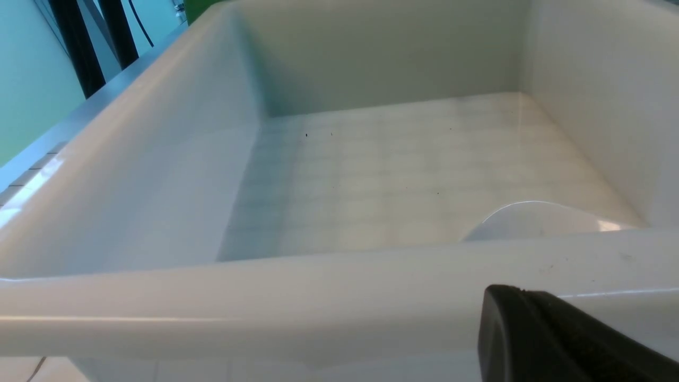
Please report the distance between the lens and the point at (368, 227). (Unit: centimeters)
39.3 centimeters
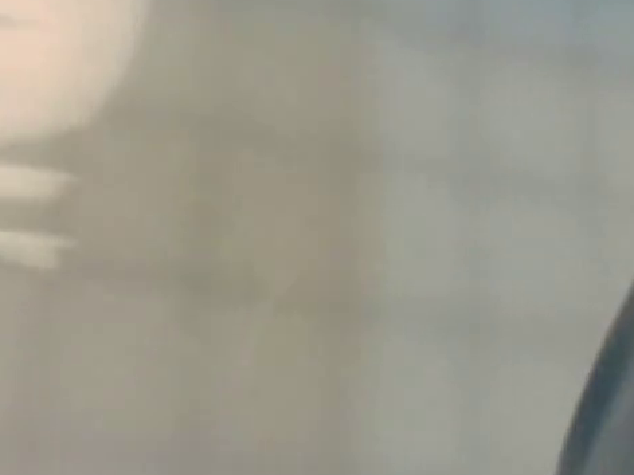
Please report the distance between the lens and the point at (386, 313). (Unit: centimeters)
32.2 centimeters
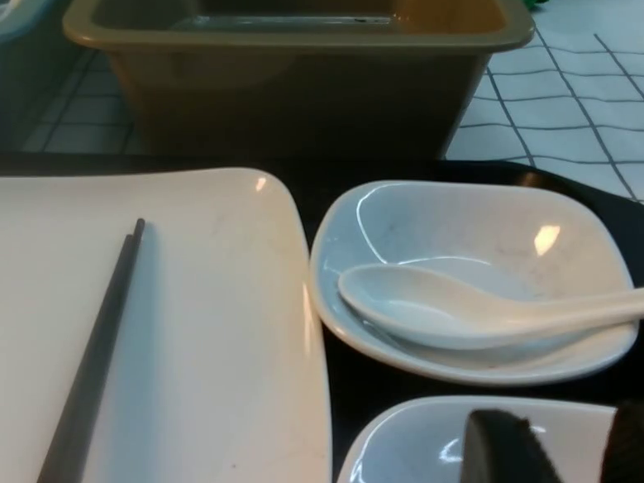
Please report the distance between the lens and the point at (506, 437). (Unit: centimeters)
9.9 centimeters
